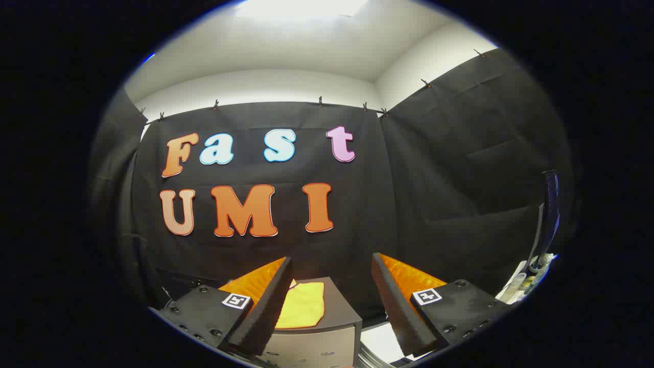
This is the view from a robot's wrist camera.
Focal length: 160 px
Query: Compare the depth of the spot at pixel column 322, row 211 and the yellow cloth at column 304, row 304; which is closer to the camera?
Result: The yellow cloth at column 304, row 304
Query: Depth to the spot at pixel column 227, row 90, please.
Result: About 1087 mm
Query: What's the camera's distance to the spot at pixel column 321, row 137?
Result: About 1042 mm
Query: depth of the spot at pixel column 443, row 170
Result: About 758 mm
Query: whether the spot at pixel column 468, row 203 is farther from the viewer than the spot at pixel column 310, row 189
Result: No
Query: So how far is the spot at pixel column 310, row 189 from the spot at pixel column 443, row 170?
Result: About 768 mm
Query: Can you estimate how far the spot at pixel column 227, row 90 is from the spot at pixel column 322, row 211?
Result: About 1602 mm
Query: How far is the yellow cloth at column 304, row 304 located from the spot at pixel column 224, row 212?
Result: About 675 mm
